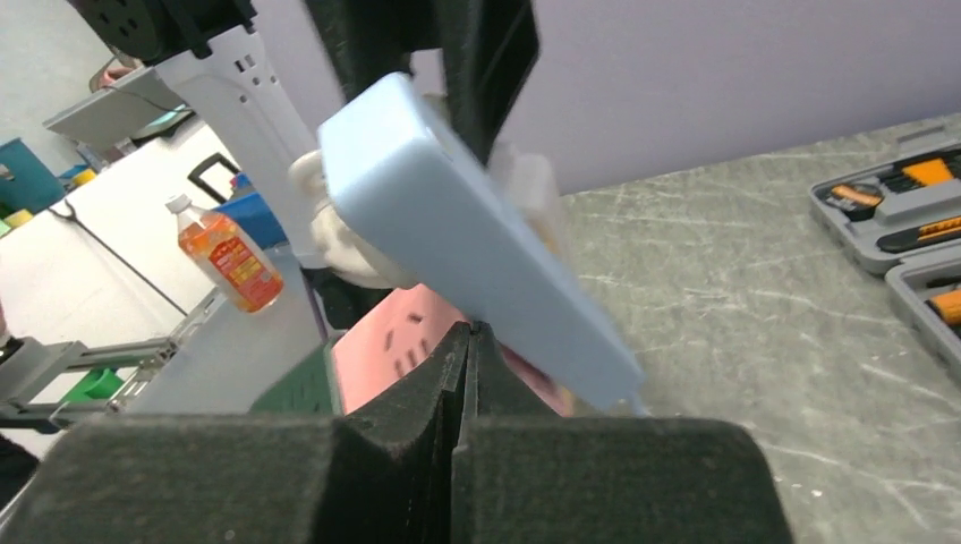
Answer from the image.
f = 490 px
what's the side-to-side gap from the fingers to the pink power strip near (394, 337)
Left: 3.0 centimeters

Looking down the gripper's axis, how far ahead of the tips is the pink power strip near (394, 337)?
1.8 centimeters

